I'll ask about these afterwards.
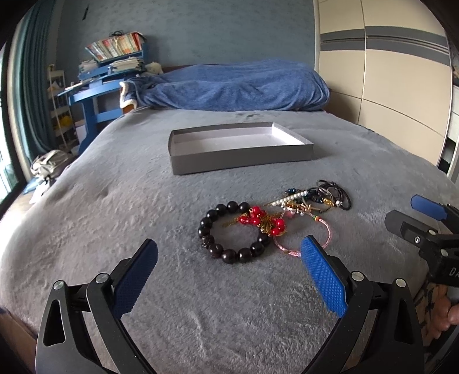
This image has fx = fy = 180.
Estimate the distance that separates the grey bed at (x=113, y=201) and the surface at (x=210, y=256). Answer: 0.183 m
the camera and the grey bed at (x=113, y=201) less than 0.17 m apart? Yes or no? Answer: no
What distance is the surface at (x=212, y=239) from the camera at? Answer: 0.176 m
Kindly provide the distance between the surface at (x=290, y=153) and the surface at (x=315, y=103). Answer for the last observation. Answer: 0.924 m
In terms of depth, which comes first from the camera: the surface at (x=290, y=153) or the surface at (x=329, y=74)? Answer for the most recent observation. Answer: the surface at (x=290, y=153)
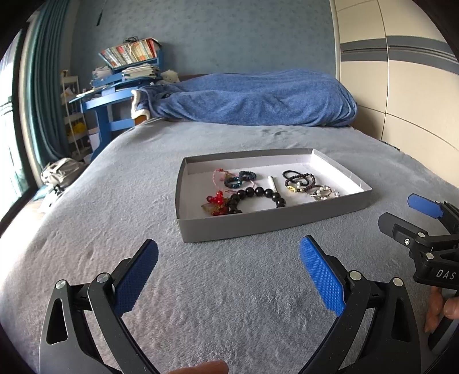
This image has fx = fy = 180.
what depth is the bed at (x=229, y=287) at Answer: 0.145 m
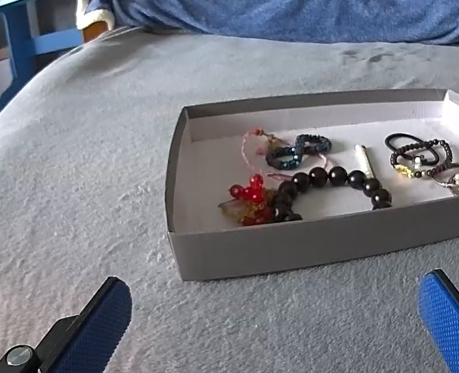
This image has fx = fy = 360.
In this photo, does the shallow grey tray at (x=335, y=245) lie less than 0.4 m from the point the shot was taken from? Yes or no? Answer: yes
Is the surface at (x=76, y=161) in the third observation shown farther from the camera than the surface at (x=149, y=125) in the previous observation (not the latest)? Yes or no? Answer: no
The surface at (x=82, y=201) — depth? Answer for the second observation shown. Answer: 0.246 m
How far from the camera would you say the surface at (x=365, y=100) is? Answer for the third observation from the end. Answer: 1.123 m
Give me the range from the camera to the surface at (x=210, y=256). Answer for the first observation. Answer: 0.165 m
